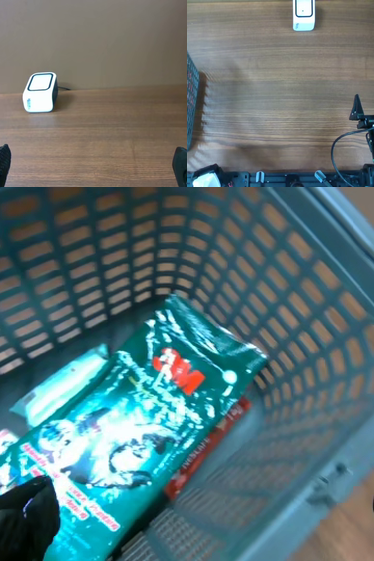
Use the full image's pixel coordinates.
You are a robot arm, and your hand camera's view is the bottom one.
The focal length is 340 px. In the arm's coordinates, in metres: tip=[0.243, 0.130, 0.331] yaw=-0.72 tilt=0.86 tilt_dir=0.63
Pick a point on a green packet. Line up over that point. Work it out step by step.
Green packet: at (148, 416)
Where the gripper would land: (153, 504)
Gap right in the image ~ -0.011 m
Gap up in the image ~ 0.086 m
Image right, in the arm's axes = (cos(yaw), sin(yaw)) = (cos(-0.72), sin(-0.72)) = (0.752, -0.659)
Image up, in the arm's axes = (-sin(yaw), cos(yaw)) = (0.659, 0.752)
Move = gap right * image right + gap up * image up = -0.011 * (0.752, -0.659) + 0.086 * (0.659, 0.752) = (0.048, 0.072) m
Goal = tip + move = (0.243, 0.130) + (0.048, 0.072) = (0.291, 0.202) m
Length of the move = sqrt(0.048**2 + 0.072**2) = 0.087 m
Lined up before the move (within 0.02 m)? 0.087 >= 0.02, so no
